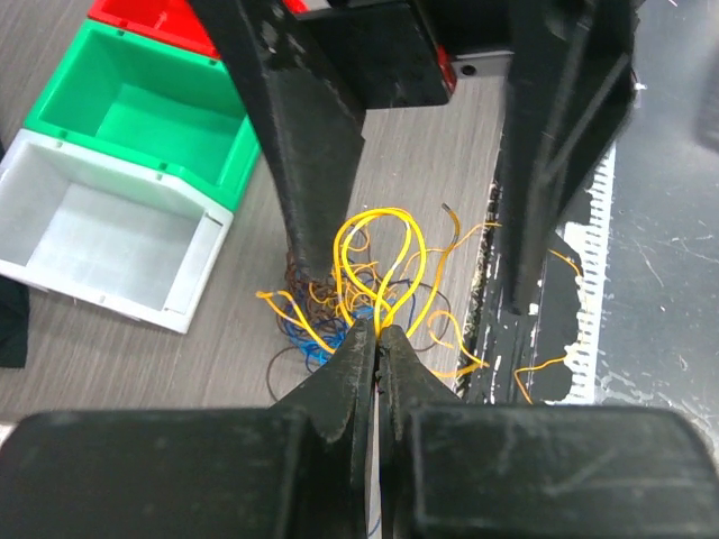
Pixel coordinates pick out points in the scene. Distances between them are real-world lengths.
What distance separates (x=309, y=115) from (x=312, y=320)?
0.31 metres

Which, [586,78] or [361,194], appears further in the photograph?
[361,194]

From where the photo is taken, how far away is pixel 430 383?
0.304ft

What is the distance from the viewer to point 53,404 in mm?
439

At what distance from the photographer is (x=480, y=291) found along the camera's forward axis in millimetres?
497

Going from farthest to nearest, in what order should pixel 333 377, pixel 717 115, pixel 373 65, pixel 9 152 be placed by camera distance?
pixel 717 115 > pixel 9 152 > pixel 373 65 > pixel 333 377

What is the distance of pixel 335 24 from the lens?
16.0cm

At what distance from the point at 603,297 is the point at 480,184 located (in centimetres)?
17.8

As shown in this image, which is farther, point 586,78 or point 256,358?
point 256,358

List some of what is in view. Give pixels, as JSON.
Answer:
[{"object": "thin yellow-orange cable", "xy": [384, 309]}]

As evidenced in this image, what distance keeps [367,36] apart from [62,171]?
411 millimetres

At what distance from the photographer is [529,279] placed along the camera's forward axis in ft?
0.44

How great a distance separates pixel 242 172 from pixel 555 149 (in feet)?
1.29

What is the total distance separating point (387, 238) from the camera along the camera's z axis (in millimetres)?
503

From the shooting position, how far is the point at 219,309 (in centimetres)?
47.2

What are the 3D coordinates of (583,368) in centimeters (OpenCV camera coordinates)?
(22.7, 10.1, 47.9)

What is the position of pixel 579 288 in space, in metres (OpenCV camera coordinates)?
(0.232, 0.020, 0.501)

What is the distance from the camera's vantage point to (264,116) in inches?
6.10
